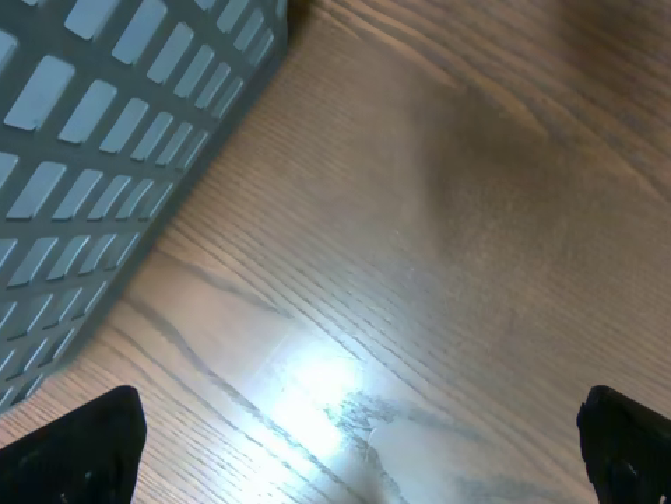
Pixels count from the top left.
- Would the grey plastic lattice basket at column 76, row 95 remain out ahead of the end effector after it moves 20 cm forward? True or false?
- false
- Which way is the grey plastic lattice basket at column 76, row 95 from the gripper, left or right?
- left
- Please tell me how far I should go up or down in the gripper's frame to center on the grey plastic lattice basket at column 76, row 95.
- up by 5.2 cm
